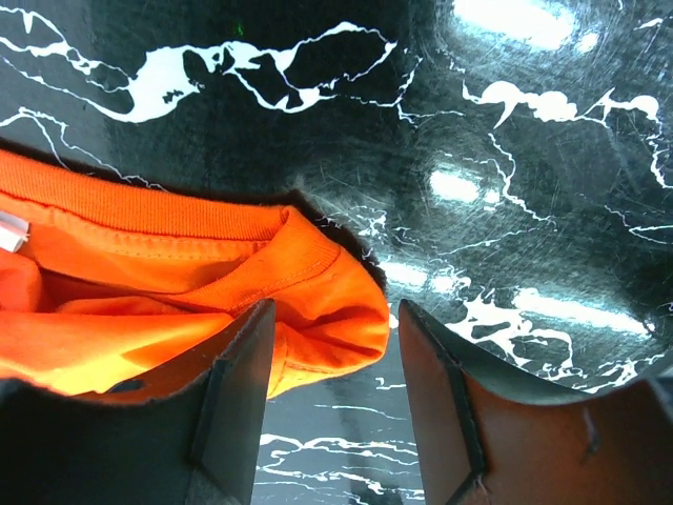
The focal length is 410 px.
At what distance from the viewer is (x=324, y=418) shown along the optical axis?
24.1 cm

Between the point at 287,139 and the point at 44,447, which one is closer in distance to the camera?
the point at 44,447

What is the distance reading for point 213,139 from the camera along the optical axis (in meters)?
0.129

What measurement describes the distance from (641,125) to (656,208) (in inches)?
1.38

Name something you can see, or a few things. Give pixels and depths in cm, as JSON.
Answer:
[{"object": "shirt", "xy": [315, 305], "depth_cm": 15.8}]

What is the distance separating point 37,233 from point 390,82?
0.426 feet

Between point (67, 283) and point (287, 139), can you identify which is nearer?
point (287, 139)

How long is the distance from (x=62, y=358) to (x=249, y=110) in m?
0.108

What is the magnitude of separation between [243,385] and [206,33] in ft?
0.305

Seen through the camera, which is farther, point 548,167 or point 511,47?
point 548,167

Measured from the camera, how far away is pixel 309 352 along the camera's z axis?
0.154m

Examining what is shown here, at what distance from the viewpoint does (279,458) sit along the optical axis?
0.914 ft

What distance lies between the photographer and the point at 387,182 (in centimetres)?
13.8

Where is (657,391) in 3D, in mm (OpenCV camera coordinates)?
(27, 11, 34)

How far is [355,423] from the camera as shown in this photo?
0.244 m

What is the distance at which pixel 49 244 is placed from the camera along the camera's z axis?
145mm

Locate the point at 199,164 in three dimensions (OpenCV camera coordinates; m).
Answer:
(-0.046, -0.030, 0.135)

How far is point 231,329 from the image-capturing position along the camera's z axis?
4.47 inches
